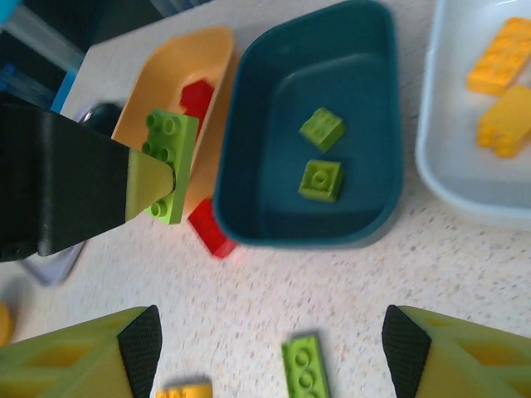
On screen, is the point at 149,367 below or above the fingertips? below
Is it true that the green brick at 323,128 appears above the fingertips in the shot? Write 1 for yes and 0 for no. 1
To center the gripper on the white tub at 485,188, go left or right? right
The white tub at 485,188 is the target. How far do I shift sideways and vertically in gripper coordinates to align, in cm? 17.2 right, 3.1 down
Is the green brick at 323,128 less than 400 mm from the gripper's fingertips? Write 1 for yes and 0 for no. 1
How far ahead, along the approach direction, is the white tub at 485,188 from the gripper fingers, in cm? 16.7
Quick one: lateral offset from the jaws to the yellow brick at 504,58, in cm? 19.3 right
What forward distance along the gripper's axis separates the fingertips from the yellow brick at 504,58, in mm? 223
